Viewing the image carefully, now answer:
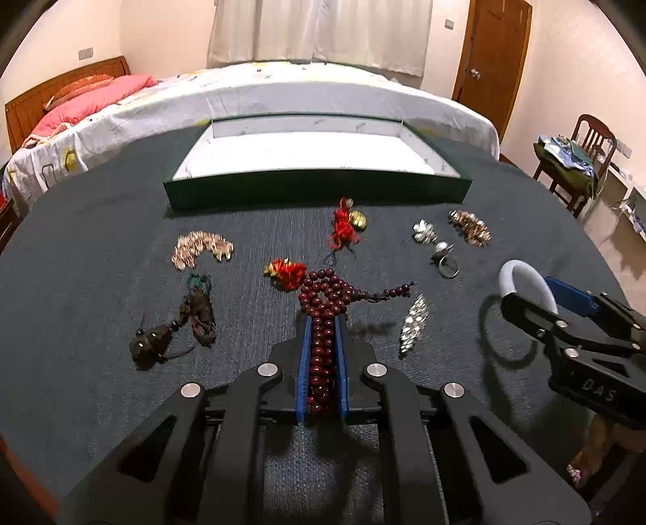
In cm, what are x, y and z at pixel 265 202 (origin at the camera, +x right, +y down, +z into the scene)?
(-5.4, -5.5, 22.4)

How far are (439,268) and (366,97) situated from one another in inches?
20.06

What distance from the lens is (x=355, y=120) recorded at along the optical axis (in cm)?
36.2

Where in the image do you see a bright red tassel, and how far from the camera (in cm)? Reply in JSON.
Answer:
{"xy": [288, 271], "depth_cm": 15.8}

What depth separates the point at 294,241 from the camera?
19.3 cm

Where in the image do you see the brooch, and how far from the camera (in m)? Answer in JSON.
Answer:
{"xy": [414, 323], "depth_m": 0.144}

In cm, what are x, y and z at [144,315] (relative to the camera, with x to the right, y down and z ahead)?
(-12.3, 3.7, 13.5)

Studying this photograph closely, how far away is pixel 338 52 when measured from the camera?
4.340ft

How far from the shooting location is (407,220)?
0.737ft

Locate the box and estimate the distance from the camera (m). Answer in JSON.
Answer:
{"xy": [315, 192], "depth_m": 0.225}

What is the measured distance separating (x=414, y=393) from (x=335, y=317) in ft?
0.189

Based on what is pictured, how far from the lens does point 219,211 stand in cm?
21.3

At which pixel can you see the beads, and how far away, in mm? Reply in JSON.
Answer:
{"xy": [323, 319], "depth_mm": 116}

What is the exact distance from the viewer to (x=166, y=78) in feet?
4.166

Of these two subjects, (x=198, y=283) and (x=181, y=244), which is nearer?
(x=198, y=283)

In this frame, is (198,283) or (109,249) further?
(109,249)

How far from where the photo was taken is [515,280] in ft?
0.575

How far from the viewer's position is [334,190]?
8.91 inches

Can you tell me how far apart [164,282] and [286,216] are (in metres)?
0.116

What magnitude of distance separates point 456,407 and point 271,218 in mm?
194
